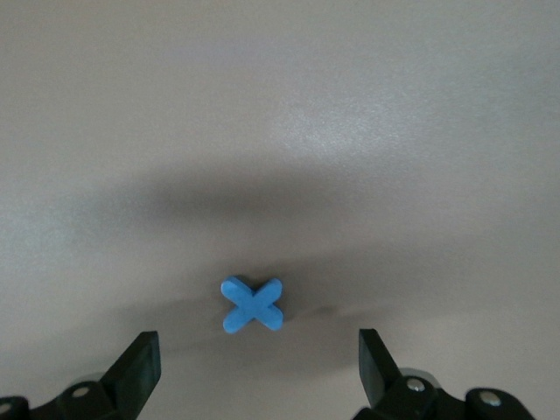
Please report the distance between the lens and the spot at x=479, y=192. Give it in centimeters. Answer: around 17.2 centimeters
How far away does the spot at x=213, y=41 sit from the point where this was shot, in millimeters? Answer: around 168 millimeters
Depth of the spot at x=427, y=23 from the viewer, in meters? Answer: around 0.163 meters
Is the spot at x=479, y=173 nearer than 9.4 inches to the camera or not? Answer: yes
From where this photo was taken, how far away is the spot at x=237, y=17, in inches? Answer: around 6.6 inches
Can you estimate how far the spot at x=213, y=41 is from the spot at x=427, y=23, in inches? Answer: around 4.1 inches
